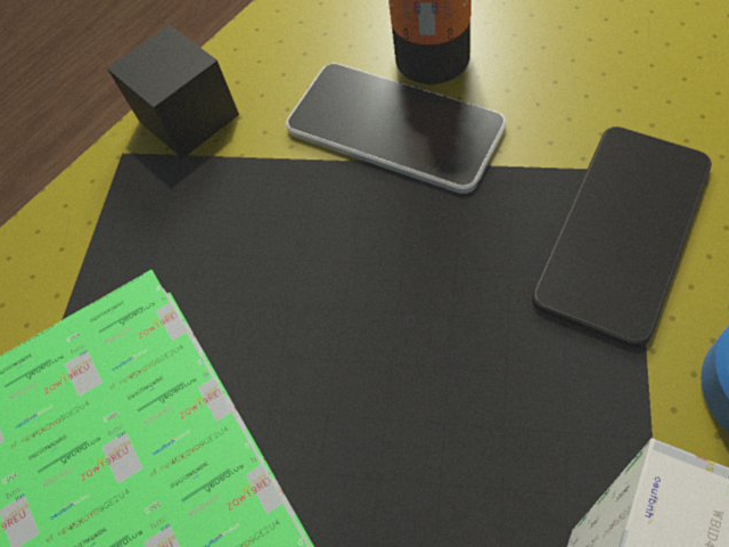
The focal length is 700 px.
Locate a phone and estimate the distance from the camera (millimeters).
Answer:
(398, 127), 511 millimeters

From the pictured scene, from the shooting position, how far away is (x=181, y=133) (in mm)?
515

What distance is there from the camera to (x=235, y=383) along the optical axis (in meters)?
0.438

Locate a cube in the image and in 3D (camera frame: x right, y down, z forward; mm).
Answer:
[175,90], at (-128, -125, 487)

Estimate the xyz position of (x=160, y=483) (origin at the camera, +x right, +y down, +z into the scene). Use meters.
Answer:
(-0.109, 0.112, 0.380)

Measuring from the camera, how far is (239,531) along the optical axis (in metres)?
0.363

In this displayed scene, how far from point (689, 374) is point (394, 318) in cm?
18.0

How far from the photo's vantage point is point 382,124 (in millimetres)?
513

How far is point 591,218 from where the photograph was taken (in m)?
0.454

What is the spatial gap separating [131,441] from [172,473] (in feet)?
0.103

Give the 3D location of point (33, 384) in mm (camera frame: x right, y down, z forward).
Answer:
(-192, 64, 418)

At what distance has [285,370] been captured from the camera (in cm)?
43.8

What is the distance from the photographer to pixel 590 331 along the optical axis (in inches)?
16.68

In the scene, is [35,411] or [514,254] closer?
[35,411]

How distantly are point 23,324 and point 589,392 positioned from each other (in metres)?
0.367

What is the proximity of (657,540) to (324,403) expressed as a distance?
0.249m

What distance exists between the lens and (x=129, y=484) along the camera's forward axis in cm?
38.2
